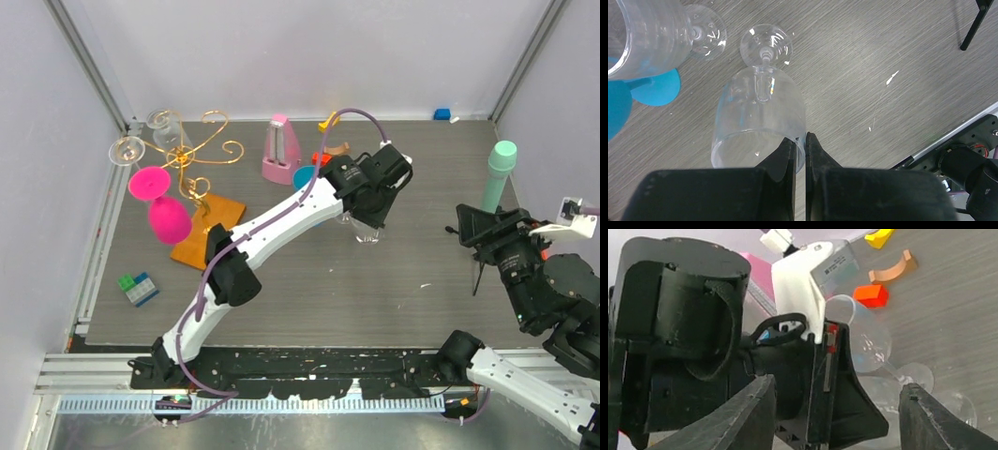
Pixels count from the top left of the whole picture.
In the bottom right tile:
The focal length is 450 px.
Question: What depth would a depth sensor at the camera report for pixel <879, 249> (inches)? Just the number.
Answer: 30.8

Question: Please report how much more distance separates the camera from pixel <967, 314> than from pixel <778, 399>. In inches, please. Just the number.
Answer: 10.9

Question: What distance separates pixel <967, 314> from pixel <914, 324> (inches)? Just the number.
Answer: 3.2

